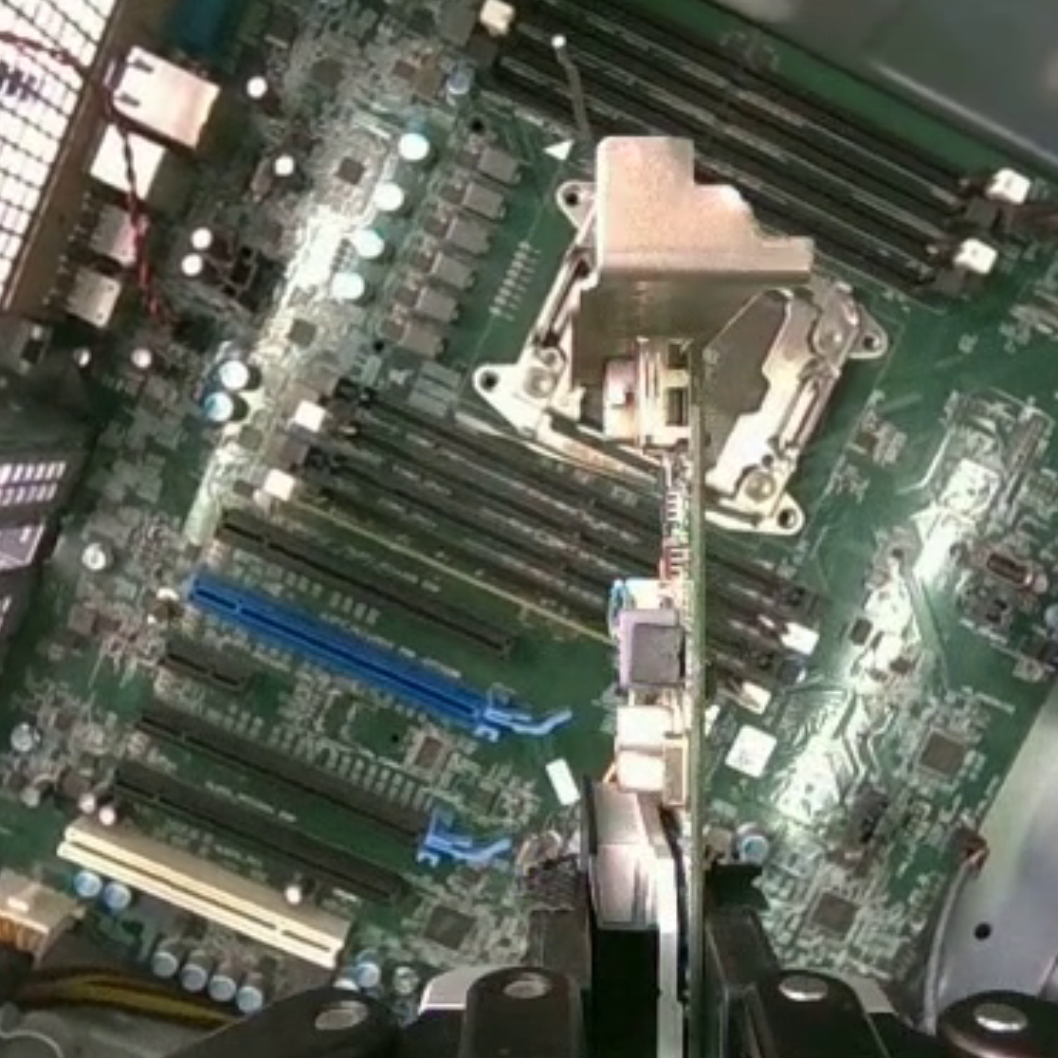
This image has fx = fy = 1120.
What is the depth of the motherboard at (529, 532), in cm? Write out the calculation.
Physical size ≈ 30.0 cm
Edges: (73, 321), (1015, 758)
Size in the image = √((1015 − 73)² + (758 − 321)²) = 1038 px
Distance = focal length × physical size ÷ size in the image = 1120 × 30.0 ÷ 1038 = 32.4 cm
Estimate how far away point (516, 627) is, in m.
0.326
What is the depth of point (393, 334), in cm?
31.3
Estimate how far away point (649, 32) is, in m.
0.305
